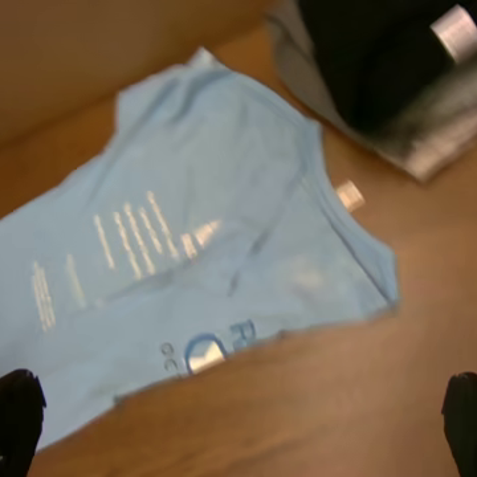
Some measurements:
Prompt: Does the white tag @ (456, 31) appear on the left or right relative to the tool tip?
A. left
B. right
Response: B.

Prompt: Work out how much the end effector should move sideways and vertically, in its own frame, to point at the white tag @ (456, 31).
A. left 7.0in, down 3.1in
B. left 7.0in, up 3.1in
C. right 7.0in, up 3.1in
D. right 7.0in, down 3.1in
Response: C.

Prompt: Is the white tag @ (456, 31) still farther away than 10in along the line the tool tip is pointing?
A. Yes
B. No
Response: A.

